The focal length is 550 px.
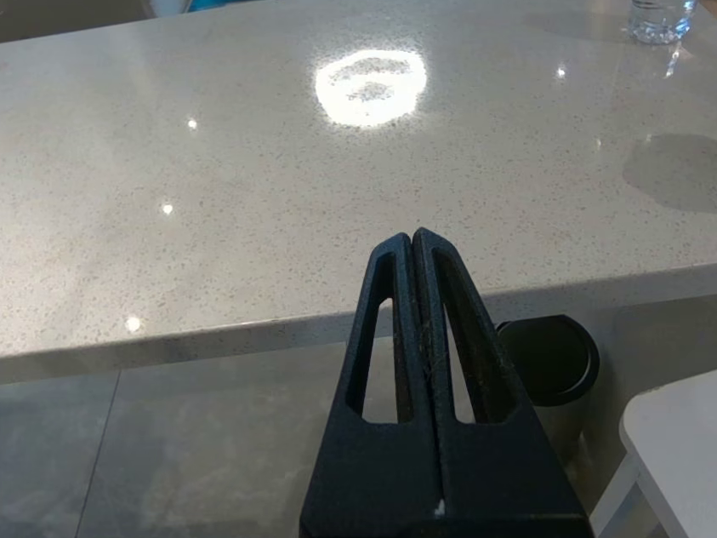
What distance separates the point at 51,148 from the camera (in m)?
0.59

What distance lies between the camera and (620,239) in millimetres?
413

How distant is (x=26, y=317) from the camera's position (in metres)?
0.43

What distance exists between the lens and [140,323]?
1.342ft

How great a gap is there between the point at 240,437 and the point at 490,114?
0.94 metres

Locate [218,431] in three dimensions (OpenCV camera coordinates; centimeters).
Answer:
(-31.4, 36.4, 121.9)

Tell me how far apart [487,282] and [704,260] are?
16.2cm

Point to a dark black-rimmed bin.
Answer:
[549, 358]

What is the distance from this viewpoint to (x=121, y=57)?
0.72 meters

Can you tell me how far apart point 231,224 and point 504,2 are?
0.47 metres

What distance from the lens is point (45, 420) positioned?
4.268 ft

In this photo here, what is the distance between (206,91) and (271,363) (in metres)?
0.81

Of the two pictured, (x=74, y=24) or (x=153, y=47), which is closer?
(x=153, y=47)

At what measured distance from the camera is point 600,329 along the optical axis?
934 mm

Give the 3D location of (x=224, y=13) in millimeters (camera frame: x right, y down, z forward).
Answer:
(-190, -361, 771)

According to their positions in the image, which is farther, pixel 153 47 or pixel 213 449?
pixel 213 449

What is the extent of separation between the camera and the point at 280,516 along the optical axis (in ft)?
3.54

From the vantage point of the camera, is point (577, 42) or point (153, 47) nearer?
point (577, 42)
